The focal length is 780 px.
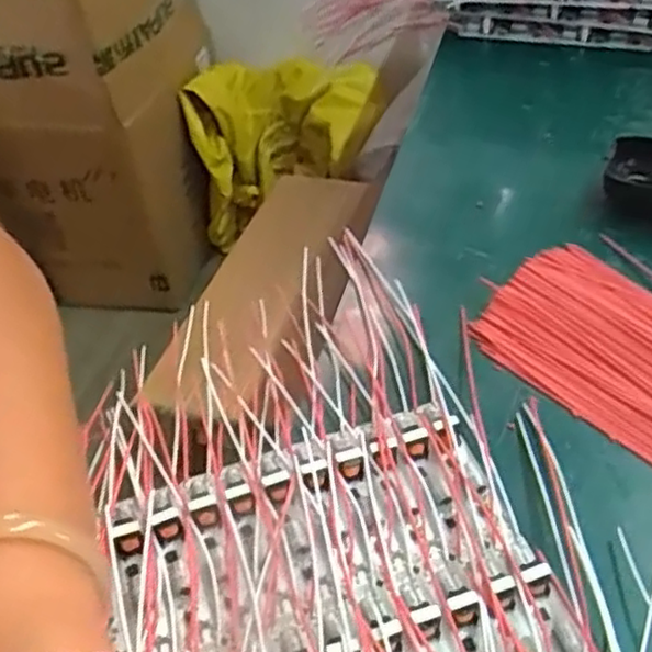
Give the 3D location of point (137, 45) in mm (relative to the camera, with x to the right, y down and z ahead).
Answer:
(-283, -423, 1261)

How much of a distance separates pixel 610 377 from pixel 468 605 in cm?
13.8

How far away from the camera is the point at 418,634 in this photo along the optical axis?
0.851 feet

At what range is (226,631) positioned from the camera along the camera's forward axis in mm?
275

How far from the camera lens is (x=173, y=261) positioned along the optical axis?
142.1cm

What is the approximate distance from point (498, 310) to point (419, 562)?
5.74 inches

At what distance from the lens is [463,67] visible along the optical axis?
66.3 centimetres

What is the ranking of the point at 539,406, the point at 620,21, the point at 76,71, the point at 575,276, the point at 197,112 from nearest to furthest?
the point at 539,406 → the point at 575,276 → the point at 620,21 → the point at 76,71 → the point at 197,112

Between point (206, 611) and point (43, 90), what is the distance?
1.12 m

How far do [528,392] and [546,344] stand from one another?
3.2cm

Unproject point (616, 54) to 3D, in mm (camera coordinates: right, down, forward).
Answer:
(217, -201, 586)

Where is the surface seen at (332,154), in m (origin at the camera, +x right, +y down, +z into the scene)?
(0.013, -0.280, 1.321)

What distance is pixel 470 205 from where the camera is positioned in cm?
78.1

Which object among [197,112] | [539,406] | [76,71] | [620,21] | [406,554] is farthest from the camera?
[197,112]

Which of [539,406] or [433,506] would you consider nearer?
[433,506]

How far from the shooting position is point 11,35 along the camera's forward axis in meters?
1.21

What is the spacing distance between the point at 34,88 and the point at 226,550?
3.659ft

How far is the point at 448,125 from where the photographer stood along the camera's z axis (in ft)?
2.43

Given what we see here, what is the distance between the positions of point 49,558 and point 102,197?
1.16 meters

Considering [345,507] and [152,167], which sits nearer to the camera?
[345,507]

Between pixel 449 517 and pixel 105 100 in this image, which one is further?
pixel 105 100

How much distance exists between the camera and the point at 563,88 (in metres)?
0.57

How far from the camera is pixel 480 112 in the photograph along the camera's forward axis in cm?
68.8
